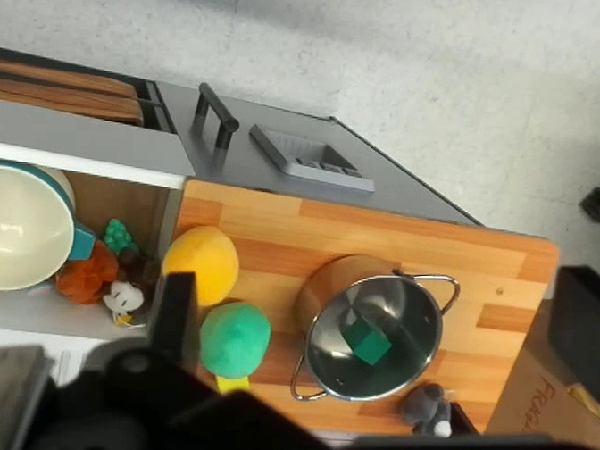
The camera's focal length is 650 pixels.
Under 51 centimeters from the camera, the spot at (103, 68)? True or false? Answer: false
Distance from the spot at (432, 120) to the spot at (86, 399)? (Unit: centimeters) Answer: 117.7 centimeters
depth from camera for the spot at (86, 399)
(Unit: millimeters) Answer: 106 millimeters
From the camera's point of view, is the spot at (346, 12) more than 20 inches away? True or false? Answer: true
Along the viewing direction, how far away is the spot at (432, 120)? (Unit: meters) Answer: 1.227 meters
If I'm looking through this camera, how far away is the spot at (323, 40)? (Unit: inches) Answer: 44.0 inches
